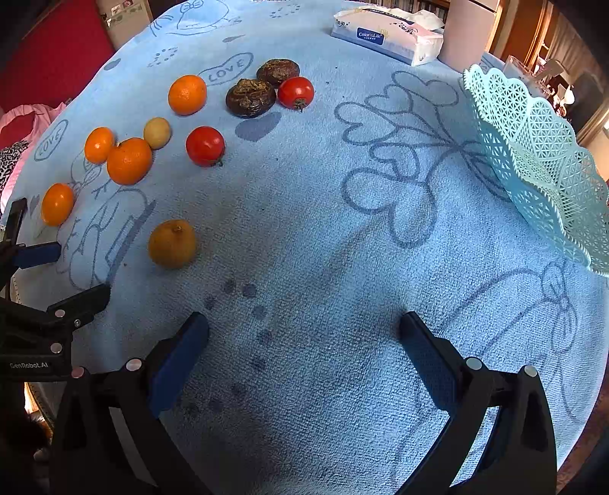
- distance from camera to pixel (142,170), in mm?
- 140 mm.
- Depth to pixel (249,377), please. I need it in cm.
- 9.7 cm.
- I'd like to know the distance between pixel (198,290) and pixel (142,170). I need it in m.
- 0.108 m.
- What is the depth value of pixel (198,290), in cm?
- 11.4 cm.
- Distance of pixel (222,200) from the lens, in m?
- 0.134 m.
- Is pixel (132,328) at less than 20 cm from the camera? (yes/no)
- Yes.
